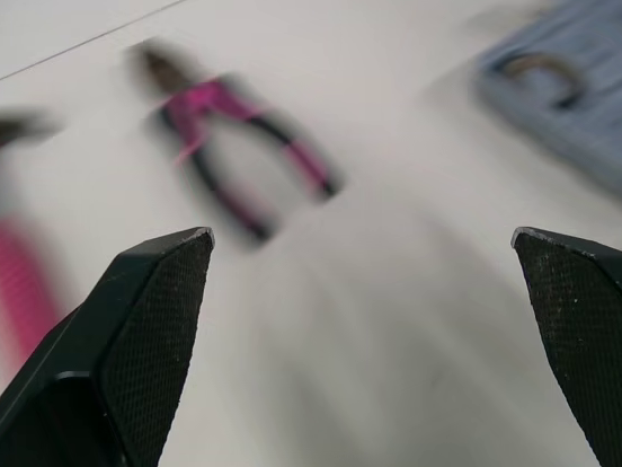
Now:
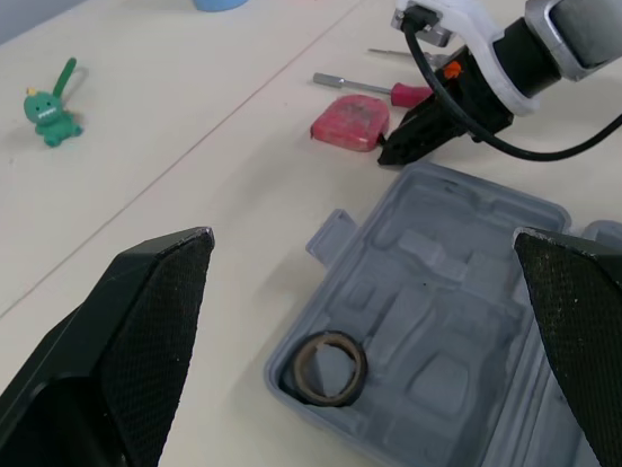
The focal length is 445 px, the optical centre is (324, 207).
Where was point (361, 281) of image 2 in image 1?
[579, 29]
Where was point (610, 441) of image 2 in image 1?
on the gripper
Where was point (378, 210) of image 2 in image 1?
out of view
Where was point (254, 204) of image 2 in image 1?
out of view
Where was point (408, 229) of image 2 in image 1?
out of view
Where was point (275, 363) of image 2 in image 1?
[485, 59]
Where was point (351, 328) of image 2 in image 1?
[563, 61]
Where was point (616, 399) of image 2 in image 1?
on the gripper
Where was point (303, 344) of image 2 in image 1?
[512, 58]
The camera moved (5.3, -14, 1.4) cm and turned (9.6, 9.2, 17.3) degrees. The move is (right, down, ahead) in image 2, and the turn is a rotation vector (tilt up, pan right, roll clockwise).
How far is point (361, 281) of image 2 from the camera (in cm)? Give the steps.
Match in image 1: (579, 29)
Lens distortion: small
Without the rotation = (579, 29) rotated by (-9.6, -9.2, -17.3) degrees = (436, 69)
Shift in y = 69 - 281 = -212 px
Pixels from centre = 69 - 207 = -138 px
Depth = (focal length × move down - pixels from centre × move ahead) / shift = (445 × (-14) - (-138) × 1.4) / (-212) = (-6230 - (-193.2)) / (-212) = -6036.8 / (-212) = 28.5 cm
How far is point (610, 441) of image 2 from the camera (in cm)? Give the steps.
Match in image 1: it moves with the camera, so can't triangulate
Depth ≈ 6.9 cm
